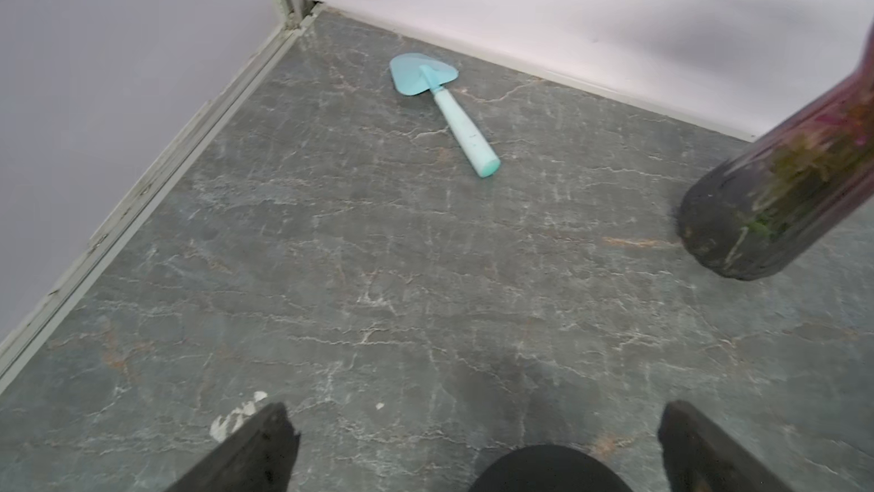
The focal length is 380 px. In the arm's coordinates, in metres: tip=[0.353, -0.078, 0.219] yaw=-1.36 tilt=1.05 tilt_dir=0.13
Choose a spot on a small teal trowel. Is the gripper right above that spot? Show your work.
Small teal trowel: at (417, 72)
Going straight down, the gripper lands at: (428, 458)
Error right in the image: about -0.031 m
Error up in the image: about 0.345 m
Image right, in the arm's axes = (cos(yaw), sin(yaw)) = (cos(-1.36), sin(-1.36)) = (0.209, -0.978)
Image up, in the arm's axes = (-sin(yaw), cos(yaw)) = (0.978, 0.209)
Move = error right * image right + error up * image up = -0.031 * (0.209, -0.978) + 0.345 * (0.978, 0.209) = (0.331, 0.102) m
New position = tip + move = (0.353, -0.078) + (0.331, 0.102) = (0.684, 0.024) m
Length of the move = sqrt(0.331^2 + 0.102^2) = 0.346 m
Lined up (within 0.02 m)? 0.346 >= 0.02, so no
